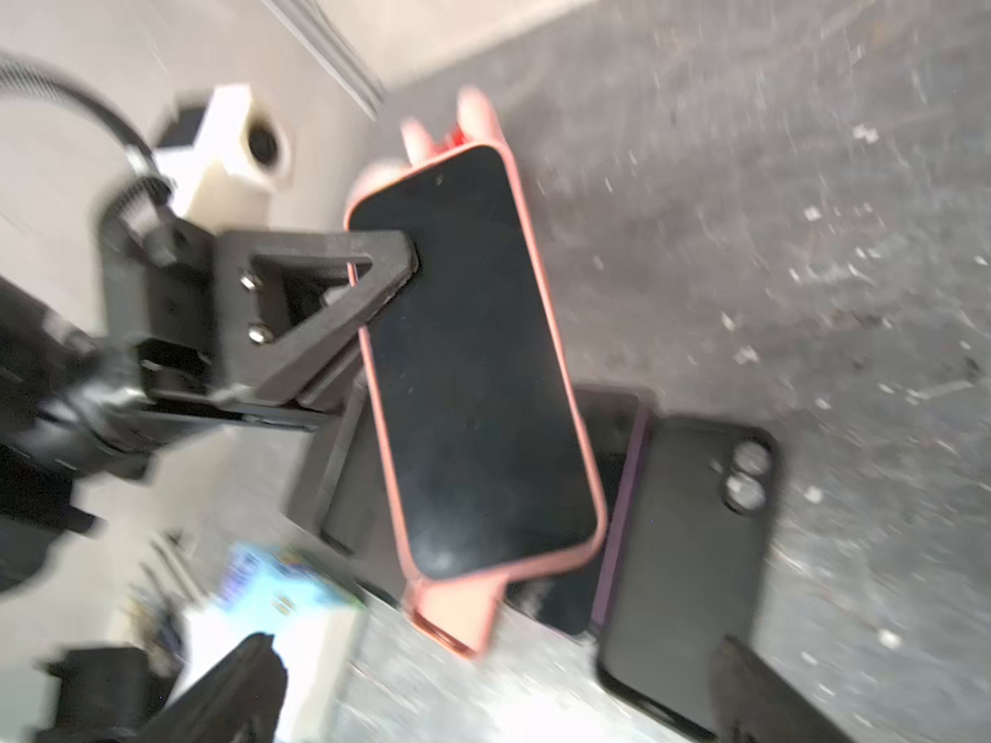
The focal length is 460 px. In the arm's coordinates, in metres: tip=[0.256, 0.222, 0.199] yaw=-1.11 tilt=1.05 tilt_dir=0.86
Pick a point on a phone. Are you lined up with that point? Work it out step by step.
Phone: pixel (480, 365)
Where the gripper would land if it went straight down: (709, 647)
Gap right in the image: about -0.028 m
Gap up in the image: about 0.085 m
Image right, in the arm's axes = (cos(yaw), sin(yaw)) = (cos(-1.11), sin(-1.11)) = (0.445, -0.896)
Image up, in the arm's axes = (-sin(yaw), cos(yaw)) = (0.896, 0.445)
Move = gap right * image right + gap up * image up = -0.028 * (0.445, -0.896) + 0.085 * (0.896, 0.445) = (0.064, 0.063) m
Goal = tip + move = (0.256, 0.222) + (0.064, 0.063) = (0.320, 0.285) m
Distance to move = sqrt(0.064^2 + 0.063^2) = 0.090 m
Lined up (within 0.02 m)? 0.090 >= 0.02, so no
